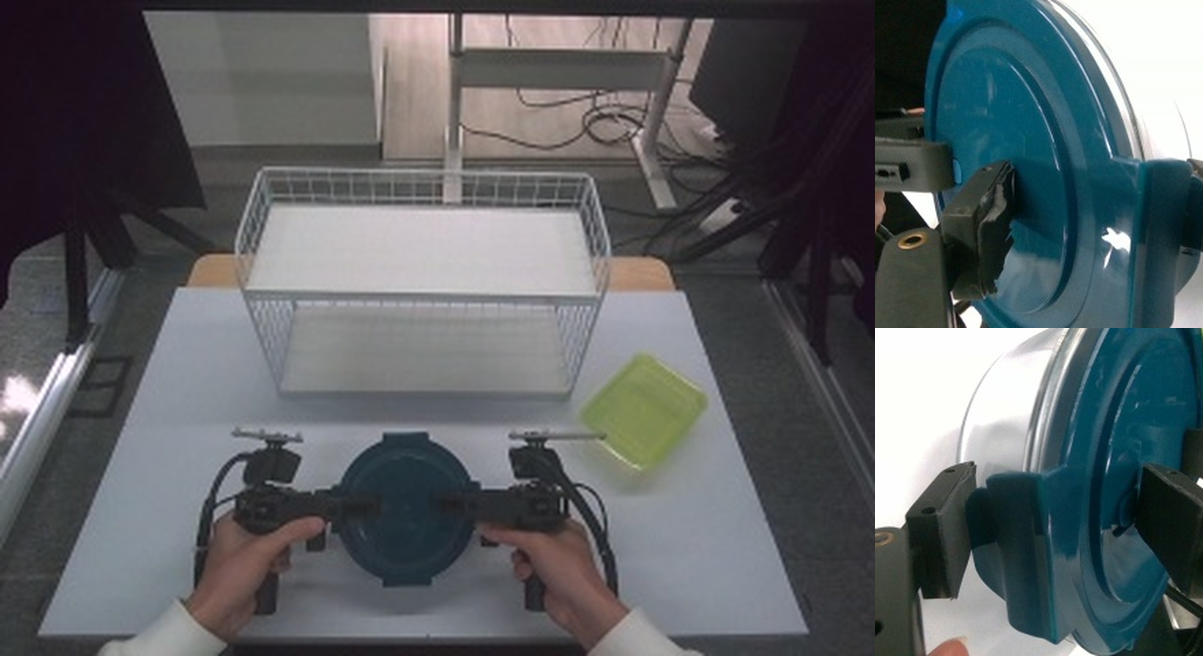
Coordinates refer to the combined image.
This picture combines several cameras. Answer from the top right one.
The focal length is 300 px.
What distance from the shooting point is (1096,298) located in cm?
7.7

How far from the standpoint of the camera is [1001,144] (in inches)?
4.10

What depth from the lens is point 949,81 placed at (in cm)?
14.3

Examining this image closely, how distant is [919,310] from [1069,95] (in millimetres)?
55

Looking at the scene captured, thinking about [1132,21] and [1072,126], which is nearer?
[1072,126]

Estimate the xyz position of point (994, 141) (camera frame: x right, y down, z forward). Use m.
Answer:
(-0.016, -0.008, 0.109)

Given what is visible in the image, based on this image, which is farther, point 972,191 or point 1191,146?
point 1191,146

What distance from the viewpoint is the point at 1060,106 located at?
0.256 feet

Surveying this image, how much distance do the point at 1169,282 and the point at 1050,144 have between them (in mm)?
46

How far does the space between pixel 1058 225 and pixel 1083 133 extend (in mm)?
27

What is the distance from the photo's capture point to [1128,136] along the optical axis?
69 mm

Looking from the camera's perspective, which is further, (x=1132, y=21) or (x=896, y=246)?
(x=1132, y=21)

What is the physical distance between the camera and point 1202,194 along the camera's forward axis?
0.08m

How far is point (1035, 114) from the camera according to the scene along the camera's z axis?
8.5cm

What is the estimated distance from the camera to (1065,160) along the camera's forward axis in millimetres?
78

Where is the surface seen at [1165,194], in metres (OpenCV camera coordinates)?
(0.028, 0.007, 0.063)

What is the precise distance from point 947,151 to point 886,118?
93mm
